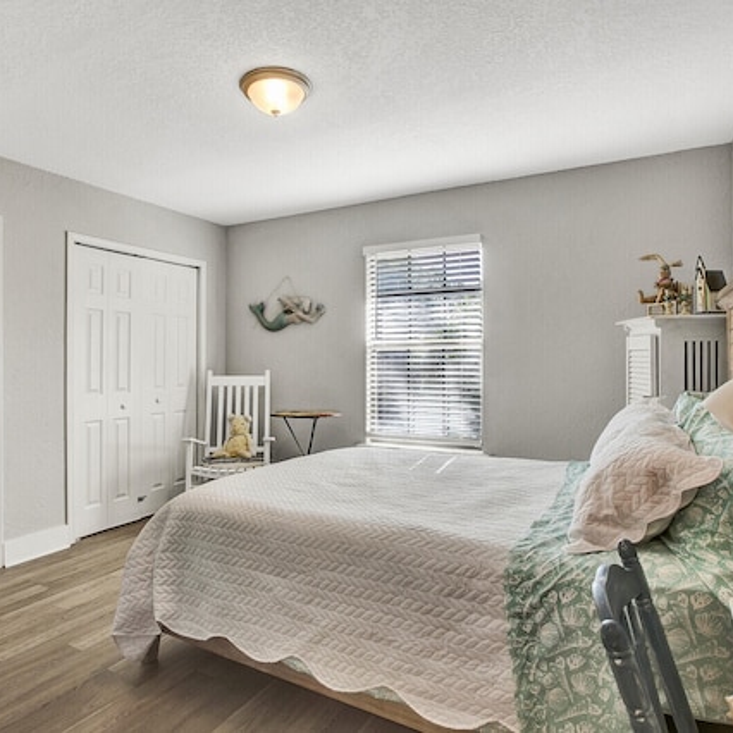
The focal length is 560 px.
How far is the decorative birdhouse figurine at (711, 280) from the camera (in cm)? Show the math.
Edge pixels: (702, 256), (695, 312)
Real size ~ 29.3 cm
Apparent size = sqrt((702 - 695)**2 + (312 - 256)**2) = 56 px
Distance from the camera = focal length * real size / apparent size = 560 * 29.3 / 56 = 293.0 cm
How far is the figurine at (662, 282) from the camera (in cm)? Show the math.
Edge pixels: (657, 253), (657, 303)
Real size ~ 27.7 cm
Apparent size = 303 - 253 = 50 px
Distance from the camera = focal length * real size / apparent size = 560 * 27.7 / 50 = 310.2 cm
